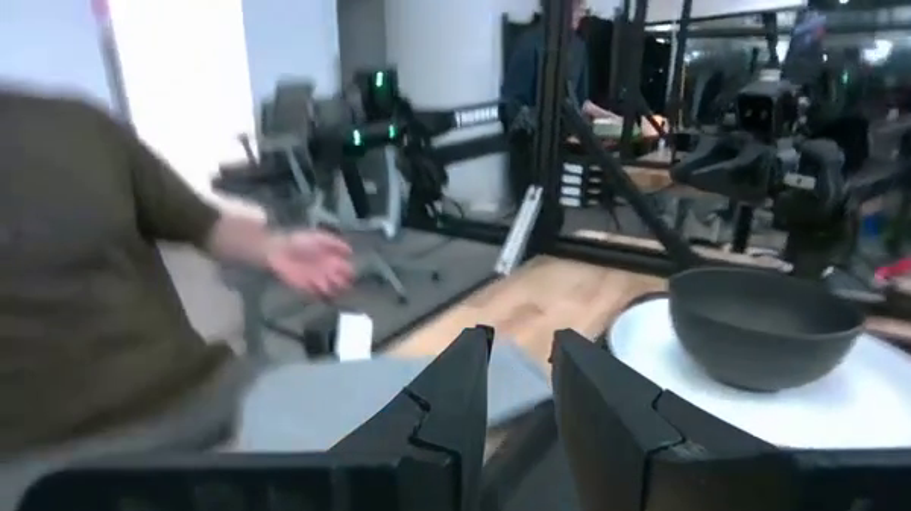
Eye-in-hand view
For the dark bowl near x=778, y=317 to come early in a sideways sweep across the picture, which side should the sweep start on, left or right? right
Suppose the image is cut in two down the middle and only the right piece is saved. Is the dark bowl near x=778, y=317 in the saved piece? yes
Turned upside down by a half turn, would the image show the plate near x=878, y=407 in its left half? yes
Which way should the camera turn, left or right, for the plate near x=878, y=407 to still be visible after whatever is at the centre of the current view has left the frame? right
